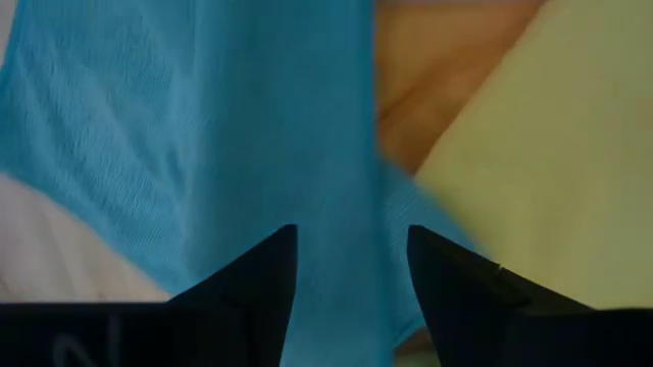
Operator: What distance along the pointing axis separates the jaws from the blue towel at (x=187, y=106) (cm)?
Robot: 8.2 centimetres
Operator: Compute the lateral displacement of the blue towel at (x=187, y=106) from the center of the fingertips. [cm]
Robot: 8.6 centimetres left
